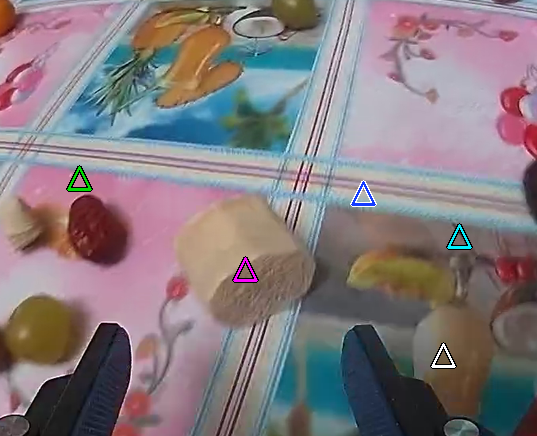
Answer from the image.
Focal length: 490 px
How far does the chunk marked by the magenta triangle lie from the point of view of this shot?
138 millimeters
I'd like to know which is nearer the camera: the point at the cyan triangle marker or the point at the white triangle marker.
the point at the white triangle marker
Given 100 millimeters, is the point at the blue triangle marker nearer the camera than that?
no
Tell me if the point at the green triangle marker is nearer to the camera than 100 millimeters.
no
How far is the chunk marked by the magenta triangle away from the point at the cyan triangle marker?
81 millimeters
